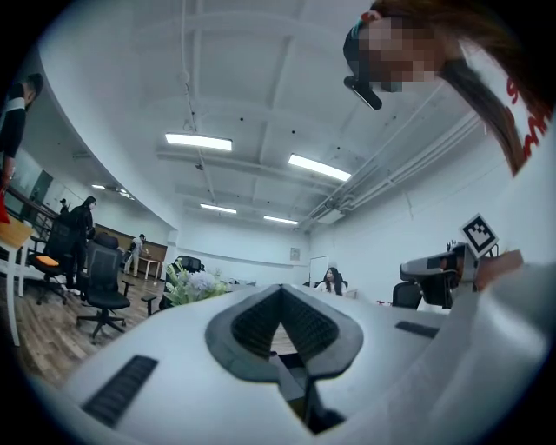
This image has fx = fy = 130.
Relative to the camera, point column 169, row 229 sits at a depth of 14.3 feet.
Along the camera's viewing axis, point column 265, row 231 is 18.2 feet out.
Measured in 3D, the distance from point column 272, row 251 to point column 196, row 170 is 13.2 feet.
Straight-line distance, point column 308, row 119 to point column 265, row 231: 14.2 feet.
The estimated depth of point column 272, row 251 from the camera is 17.7 feet.
